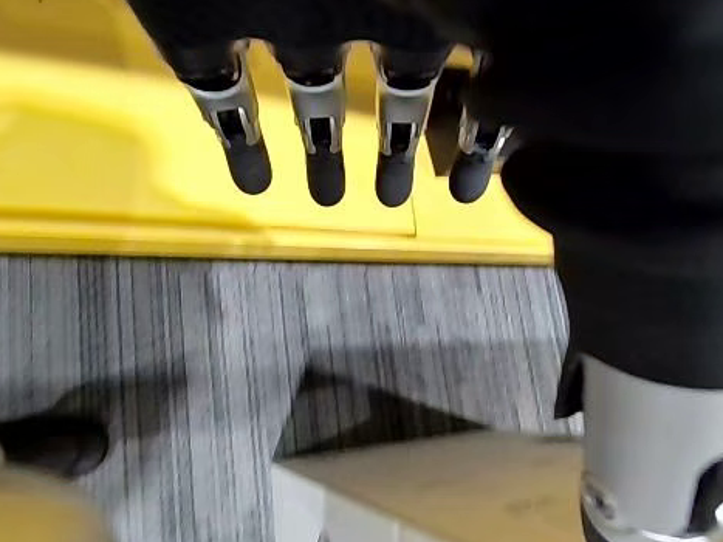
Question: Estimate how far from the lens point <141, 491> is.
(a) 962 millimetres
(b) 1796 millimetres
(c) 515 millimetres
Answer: c

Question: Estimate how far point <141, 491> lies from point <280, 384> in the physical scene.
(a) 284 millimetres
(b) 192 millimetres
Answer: b

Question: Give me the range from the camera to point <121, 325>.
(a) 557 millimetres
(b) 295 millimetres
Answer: a

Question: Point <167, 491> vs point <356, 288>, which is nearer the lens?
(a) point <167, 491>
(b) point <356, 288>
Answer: a

